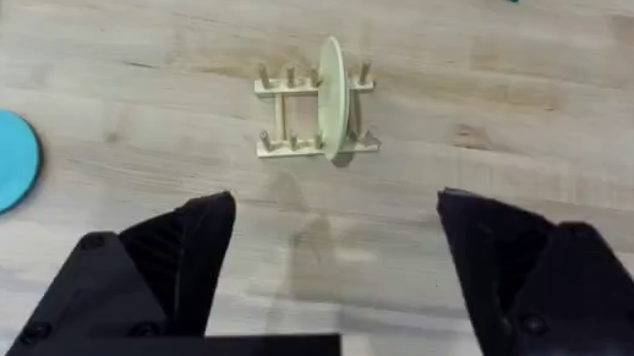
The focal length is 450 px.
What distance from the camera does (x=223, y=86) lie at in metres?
0.490

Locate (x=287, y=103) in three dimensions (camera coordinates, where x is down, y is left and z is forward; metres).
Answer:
(-0.081, 0.032, 0.486)

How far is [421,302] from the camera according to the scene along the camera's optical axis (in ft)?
1.500

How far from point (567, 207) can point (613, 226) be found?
5.3 cm

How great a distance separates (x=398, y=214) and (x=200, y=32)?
29.6 cm

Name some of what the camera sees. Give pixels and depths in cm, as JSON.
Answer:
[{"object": "tabletop", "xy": [572, 113], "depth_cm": 48.6}]

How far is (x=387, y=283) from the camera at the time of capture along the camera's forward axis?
18.11 inches

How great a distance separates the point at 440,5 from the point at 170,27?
305mm

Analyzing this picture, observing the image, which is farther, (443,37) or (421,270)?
(443,37)

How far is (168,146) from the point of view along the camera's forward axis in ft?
1.575

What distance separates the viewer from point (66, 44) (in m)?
0.496

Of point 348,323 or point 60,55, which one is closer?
point 348,323

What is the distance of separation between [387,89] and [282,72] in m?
0.117

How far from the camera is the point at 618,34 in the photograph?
0.500 meters

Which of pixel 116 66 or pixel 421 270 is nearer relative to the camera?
pixel 421 270

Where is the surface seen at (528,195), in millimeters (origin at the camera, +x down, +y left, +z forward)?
(18, -226, 473)

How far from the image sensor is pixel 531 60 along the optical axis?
1.623 ft

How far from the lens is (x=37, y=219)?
0.469 meters
